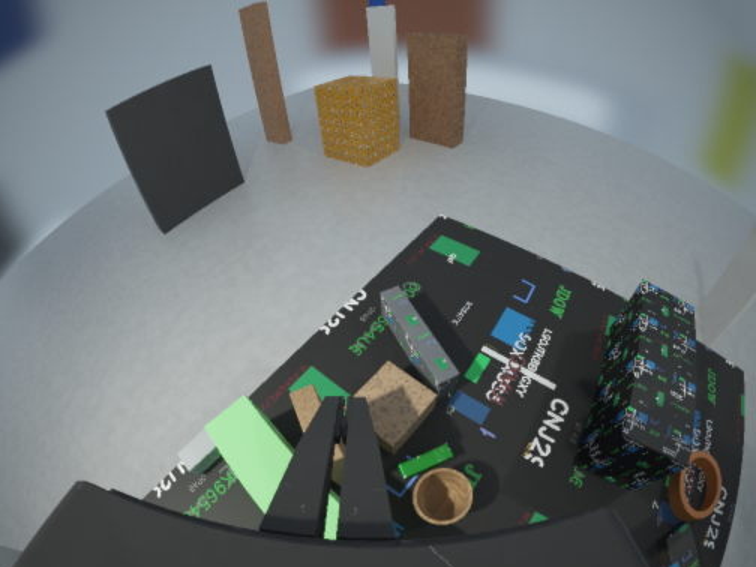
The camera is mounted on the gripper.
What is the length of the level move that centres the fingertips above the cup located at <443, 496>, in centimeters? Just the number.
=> 6.5
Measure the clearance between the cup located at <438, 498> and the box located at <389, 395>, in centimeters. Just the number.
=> 4.3
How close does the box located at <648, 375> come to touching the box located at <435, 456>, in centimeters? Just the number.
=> 14.8
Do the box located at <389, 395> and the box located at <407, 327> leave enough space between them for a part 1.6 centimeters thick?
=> no
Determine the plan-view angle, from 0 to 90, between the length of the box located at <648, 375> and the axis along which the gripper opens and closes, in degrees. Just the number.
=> 54
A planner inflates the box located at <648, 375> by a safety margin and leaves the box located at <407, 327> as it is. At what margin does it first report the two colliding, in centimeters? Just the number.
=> 17.5
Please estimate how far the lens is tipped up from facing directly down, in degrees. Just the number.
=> 43
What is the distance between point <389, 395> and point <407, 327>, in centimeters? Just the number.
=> 8.7
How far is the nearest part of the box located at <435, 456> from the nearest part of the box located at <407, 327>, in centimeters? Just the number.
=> 5.9
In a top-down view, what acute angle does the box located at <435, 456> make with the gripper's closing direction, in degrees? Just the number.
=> 22
